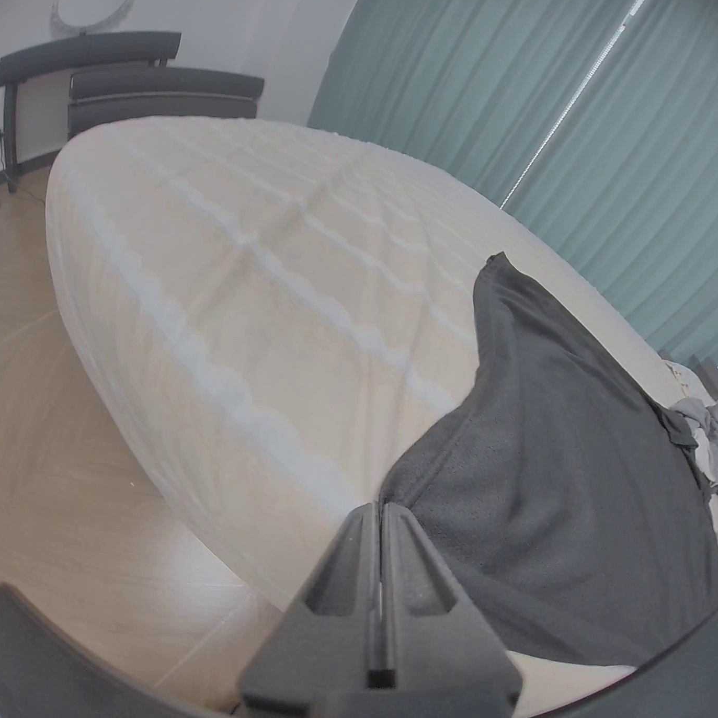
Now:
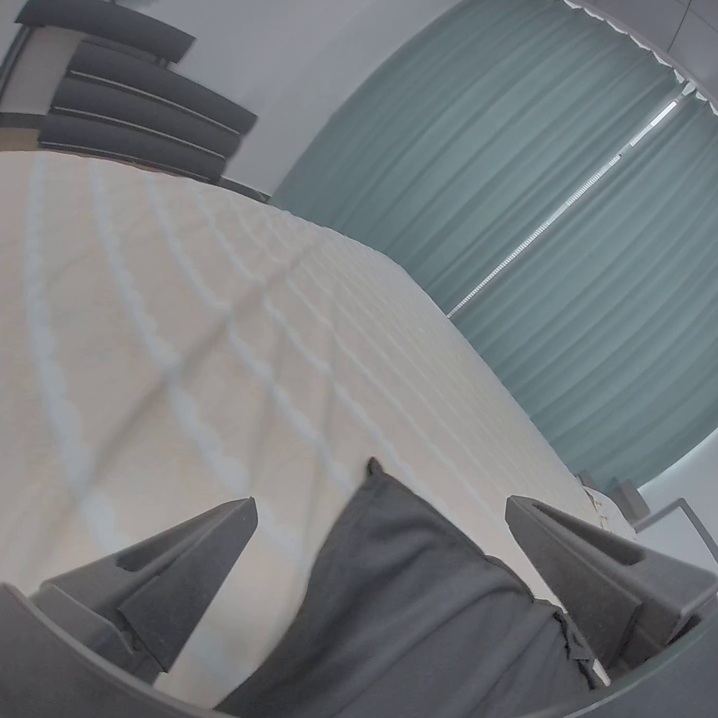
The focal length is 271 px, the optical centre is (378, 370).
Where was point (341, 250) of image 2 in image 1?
[388, 156]
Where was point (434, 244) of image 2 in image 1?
[469, 145]
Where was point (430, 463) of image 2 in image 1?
hidden
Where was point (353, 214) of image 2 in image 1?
[383, 138]
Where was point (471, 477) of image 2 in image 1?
[538, 282]
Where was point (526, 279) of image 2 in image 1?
[567, 159]
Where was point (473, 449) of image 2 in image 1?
[537, 272]
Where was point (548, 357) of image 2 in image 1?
[606, 232]
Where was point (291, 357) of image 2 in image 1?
[386, 194]
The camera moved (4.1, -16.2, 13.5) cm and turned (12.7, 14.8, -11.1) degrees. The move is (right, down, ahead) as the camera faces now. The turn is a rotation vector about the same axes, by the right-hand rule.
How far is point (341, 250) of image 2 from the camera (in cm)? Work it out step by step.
Same point in image 1: (388, 156)
Lens distortion: too large to triangulate
Depth ≈ 67.8 cm
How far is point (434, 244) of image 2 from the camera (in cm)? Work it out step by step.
Same point in image 1: (469, 145)
Lens distortion: too large to triangulate
Depth ≈ 148.6 cm
